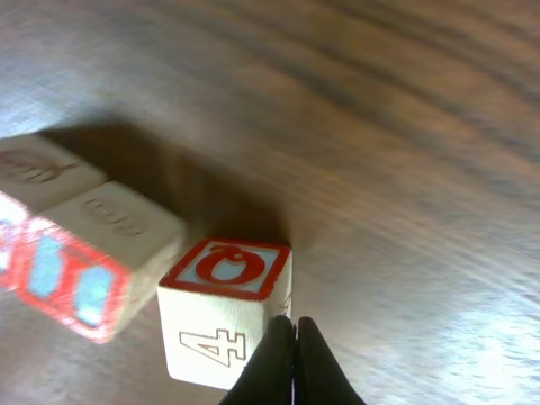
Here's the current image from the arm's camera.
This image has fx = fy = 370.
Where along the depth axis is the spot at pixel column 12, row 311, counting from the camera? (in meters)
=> 0.158
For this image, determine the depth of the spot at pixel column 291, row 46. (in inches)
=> 3.7
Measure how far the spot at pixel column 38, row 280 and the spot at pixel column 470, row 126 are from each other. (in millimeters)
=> 121
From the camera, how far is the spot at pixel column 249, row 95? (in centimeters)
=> 10.1
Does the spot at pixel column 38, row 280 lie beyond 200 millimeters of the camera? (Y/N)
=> N.
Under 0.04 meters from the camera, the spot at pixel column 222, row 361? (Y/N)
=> N.
